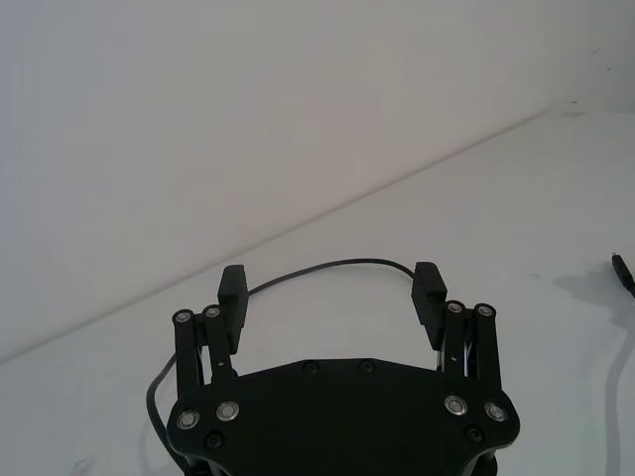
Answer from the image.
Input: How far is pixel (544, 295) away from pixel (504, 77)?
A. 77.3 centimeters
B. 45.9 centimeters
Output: B
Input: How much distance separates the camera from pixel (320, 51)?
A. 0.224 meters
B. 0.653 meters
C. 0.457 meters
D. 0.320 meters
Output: C
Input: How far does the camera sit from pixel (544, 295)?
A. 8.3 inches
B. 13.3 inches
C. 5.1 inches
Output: B
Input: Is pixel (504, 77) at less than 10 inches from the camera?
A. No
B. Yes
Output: A
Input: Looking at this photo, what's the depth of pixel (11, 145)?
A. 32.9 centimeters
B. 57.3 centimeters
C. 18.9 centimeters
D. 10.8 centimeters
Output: A
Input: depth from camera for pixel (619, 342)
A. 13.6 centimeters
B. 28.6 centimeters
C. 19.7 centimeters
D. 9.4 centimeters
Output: B
